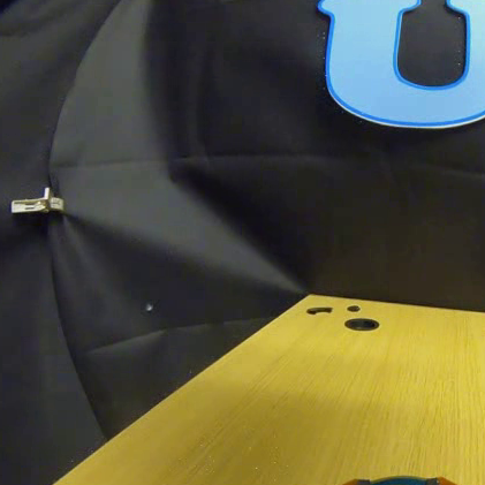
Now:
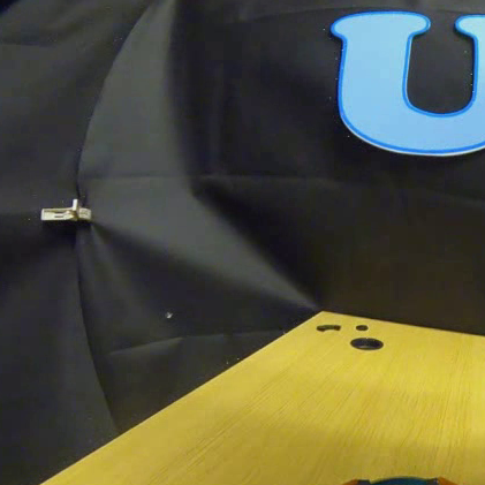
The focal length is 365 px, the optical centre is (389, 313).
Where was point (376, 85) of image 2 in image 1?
[365, 60]
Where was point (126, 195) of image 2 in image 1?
[99, 183]
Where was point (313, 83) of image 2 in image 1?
[299, 60]
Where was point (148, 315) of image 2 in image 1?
[127, 308]
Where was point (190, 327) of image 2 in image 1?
[172, 319]
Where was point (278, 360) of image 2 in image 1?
[272, 346]
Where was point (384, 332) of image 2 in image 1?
[377, 312]
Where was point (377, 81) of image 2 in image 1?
[366, 56]
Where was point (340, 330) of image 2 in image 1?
[332, 312]
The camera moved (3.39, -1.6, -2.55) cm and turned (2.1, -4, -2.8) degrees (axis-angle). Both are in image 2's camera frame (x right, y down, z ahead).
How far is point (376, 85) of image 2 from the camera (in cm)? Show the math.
In image 1: (365, 60)
Lens distortion: too large to triangulate
Depth ≈ 47.9 cm
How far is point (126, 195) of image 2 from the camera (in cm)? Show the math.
In image 1: (99, 183)
Lens distortion: too large to triangulate
Depth ≈ 51.5 cm
